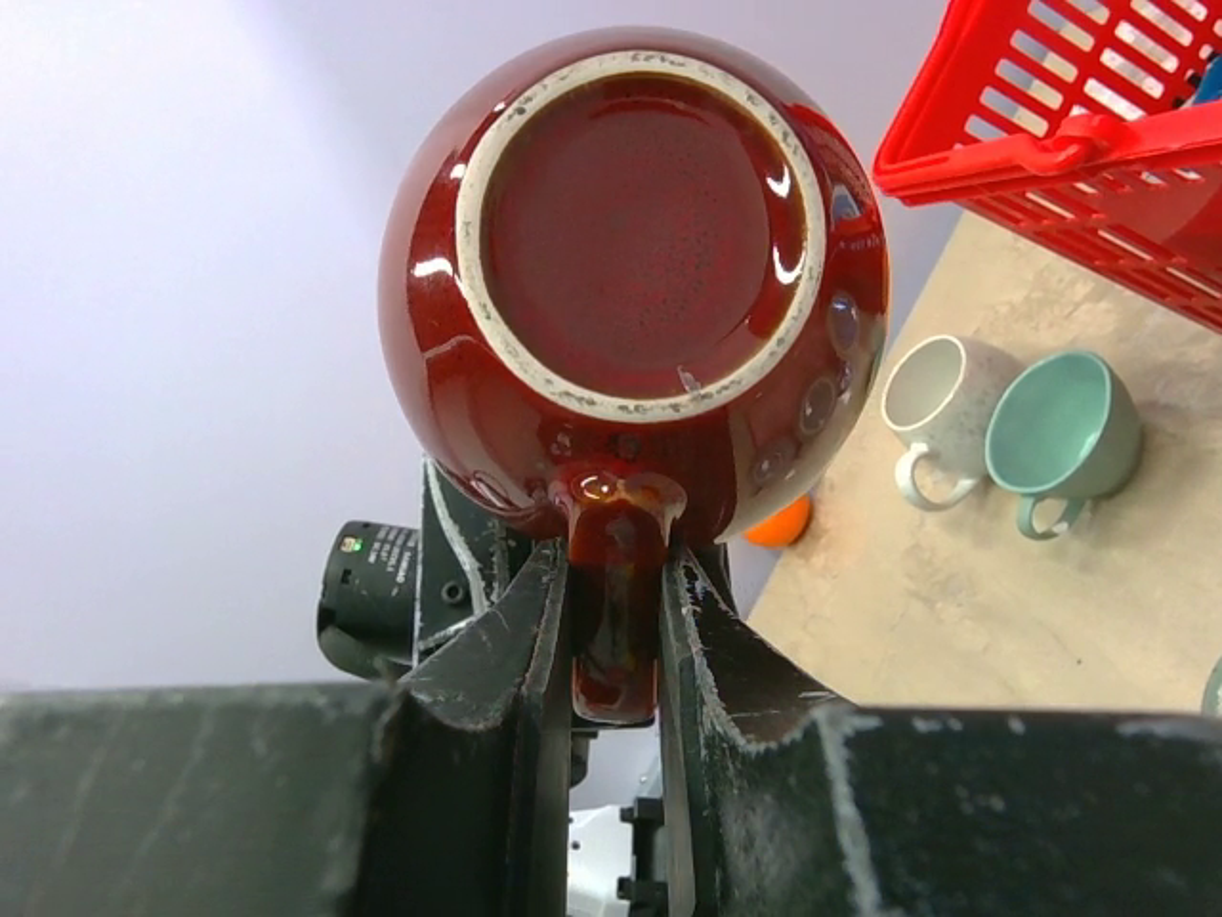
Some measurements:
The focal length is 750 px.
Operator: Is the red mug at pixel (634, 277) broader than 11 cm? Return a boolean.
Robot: false
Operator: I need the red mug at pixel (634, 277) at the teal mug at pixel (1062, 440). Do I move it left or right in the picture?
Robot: right
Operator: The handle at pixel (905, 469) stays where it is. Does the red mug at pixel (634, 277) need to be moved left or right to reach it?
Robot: right
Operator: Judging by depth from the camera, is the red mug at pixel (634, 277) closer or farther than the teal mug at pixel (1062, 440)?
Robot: closer
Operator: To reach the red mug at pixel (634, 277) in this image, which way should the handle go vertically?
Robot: up
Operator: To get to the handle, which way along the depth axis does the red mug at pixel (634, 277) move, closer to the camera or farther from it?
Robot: farther
